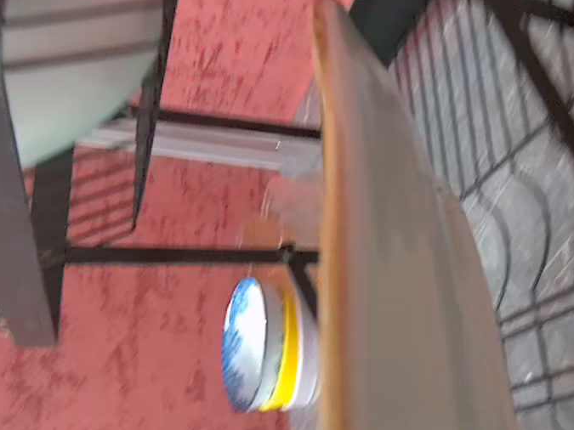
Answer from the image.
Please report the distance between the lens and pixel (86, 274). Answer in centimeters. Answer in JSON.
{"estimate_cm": 86.9}

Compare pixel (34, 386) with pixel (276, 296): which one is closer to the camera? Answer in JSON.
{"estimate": "pixel (276, 296)"}

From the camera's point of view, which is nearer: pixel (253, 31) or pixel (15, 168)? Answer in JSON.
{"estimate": "pixel (15, 168)"}

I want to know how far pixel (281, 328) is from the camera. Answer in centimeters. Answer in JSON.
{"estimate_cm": 53.2}

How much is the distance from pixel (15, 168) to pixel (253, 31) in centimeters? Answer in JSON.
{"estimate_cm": 61.0}

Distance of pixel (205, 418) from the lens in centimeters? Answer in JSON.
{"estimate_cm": 83.1}

